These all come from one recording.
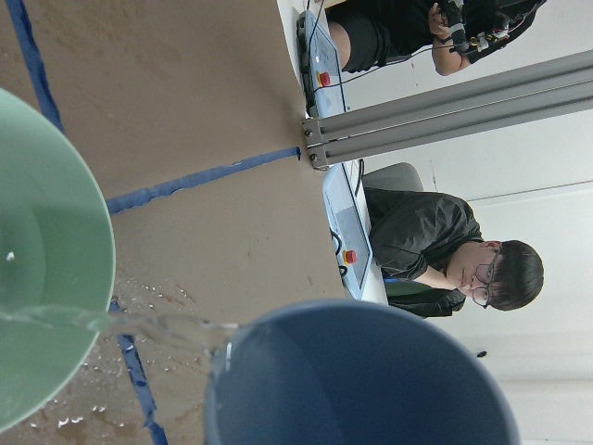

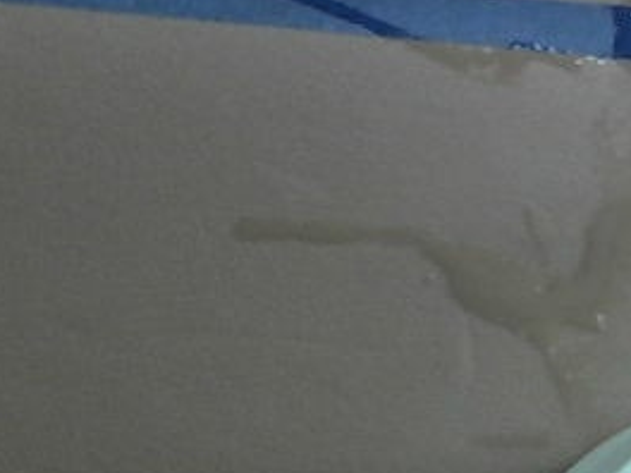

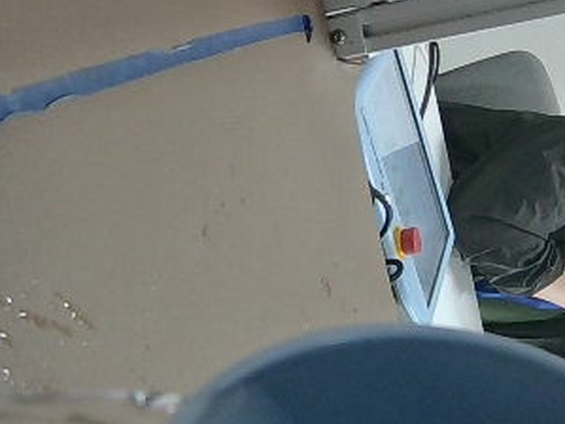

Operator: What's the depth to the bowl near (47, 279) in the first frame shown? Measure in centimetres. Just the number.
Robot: 19.2
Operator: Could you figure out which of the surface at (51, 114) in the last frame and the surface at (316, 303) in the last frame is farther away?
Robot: surface at (316, 303) in the last frame
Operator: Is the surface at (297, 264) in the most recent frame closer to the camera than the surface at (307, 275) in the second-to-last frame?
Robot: Nope.
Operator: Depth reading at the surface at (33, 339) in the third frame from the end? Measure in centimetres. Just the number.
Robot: 17.7
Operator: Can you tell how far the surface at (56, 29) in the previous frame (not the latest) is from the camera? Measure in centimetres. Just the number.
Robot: 18.8
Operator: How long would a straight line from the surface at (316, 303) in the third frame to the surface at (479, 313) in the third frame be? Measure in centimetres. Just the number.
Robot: 97.6
